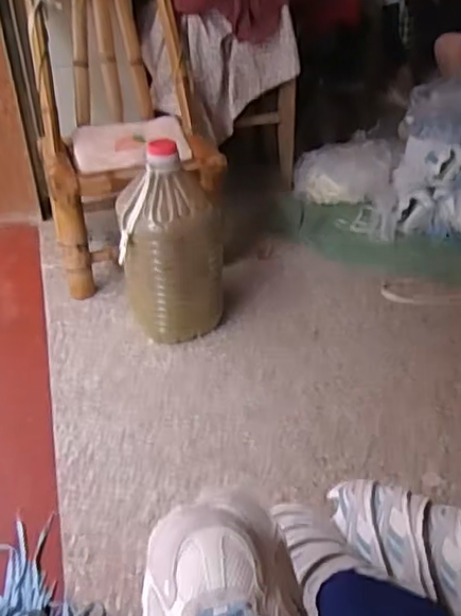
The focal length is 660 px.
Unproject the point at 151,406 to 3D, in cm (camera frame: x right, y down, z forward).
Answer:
(-15.4, 19.2, 129.3)

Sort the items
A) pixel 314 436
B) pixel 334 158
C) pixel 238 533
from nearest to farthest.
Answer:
pixel 238 533 < pixel 314 436 < pixel 334 158

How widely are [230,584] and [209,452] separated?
70.3 centimetres

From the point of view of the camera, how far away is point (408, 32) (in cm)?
221.9

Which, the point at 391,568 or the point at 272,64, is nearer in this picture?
the point at 391,568

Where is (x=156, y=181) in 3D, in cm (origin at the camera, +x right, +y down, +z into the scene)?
(-13.9, -23.7, 125.1)

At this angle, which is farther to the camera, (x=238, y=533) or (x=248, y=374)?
(x=248, y=374)

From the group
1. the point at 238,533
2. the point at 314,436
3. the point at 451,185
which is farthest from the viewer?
the point at 451,185

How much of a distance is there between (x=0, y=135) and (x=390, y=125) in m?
1.328

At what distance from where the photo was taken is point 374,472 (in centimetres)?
115.3

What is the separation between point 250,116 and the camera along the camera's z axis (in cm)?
182.9

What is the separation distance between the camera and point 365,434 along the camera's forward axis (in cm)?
121.7

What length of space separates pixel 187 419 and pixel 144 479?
151 mm

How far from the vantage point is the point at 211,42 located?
62.93 inches

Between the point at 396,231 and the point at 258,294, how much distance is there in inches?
16.50

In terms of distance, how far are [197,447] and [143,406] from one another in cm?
15.2

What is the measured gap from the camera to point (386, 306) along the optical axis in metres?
1.522

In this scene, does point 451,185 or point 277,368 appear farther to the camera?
point 451,185

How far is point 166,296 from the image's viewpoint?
1374 millimetres

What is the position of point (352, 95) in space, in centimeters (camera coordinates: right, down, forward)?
(40.2, -69.9, 216.9)

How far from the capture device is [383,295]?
155.8 cm

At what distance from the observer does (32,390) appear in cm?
133.4

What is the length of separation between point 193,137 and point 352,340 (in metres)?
0.620
